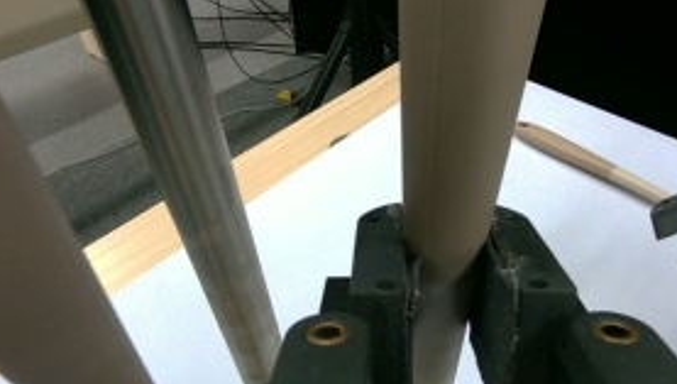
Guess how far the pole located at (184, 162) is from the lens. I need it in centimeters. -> The camera is 12.2 cm from the pole located at (184, 162).
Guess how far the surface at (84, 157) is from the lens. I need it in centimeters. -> I'd say 159.6 cm.
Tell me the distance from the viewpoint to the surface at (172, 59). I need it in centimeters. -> 10.7 cm.
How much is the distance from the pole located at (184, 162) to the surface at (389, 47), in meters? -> roughly 1.521 m
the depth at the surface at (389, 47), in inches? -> I'd say 61.9 in.
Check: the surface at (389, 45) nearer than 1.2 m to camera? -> No
